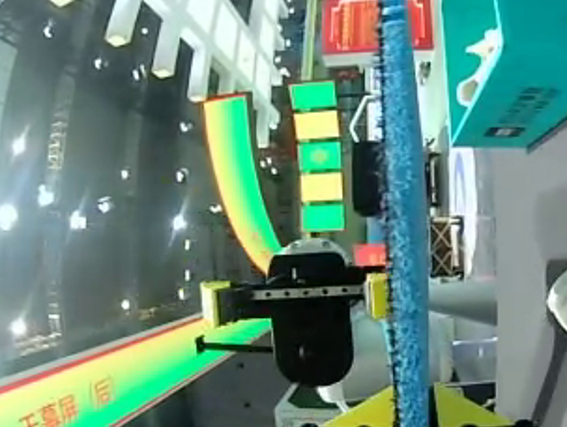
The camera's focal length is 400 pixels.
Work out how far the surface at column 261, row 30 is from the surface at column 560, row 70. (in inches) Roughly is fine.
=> 339 in
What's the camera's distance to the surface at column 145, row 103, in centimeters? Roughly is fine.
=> 629 cm
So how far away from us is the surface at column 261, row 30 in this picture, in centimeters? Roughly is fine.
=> 799 cm
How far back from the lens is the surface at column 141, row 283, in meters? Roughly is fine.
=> 6.23 m
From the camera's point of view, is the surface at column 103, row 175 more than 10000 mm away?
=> no
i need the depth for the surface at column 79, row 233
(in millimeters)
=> 5103 mm
